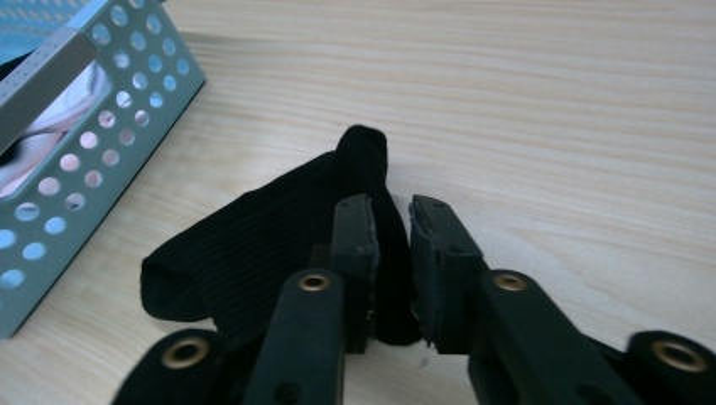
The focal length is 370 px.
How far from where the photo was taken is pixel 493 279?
7.2 cm

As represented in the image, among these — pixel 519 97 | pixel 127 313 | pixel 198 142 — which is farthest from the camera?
pixel 198 142

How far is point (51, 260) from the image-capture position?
0.631ft

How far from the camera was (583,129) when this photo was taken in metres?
0.187

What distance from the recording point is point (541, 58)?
0.706 ft

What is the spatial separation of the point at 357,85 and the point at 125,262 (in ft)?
0.554

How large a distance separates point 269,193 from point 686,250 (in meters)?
0.182

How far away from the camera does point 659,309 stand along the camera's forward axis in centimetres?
14.2

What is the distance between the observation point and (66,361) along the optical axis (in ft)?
0.577

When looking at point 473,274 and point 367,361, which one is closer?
point 473,274

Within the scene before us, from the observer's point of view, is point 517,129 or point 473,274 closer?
point 473,274

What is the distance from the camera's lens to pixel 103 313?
0.608ft

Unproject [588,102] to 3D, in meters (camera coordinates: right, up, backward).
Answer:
(0.123, 0.053, -0.194)

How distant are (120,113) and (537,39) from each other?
25.0 cm

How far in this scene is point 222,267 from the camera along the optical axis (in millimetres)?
152

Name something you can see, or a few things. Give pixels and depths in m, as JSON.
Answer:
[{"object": "blue perforated basket", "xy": [51, 68], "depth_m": 0.160}, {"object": "black sock", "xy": [254, 245], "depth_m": 0.159}]

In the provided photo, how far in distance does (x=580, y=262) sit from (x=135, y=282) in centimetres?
21.5

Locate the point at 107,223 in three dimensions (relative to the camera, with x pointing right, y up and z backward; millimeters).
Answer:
(-147, -13, -215)
